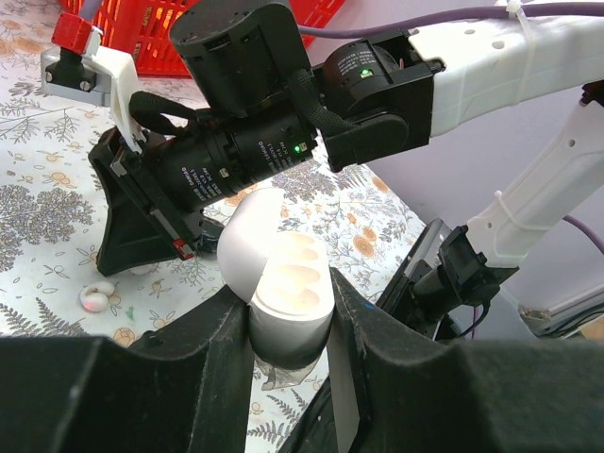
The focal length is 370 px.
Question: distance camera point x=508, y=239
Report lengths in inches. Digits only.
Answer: 16.3

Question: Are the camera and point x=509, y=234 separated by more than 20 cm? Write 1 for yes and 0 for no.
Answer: 1

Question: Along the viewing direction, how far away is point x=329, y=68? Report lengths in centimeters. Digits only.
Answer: 26.1

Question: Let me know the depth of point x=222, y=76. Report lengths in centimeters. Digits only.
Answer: 21.1

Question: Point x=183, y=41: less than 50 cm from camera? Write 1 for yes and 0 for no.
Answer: 1

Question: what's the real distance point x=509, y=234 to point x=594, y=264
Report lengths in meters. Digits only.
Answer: 0.402

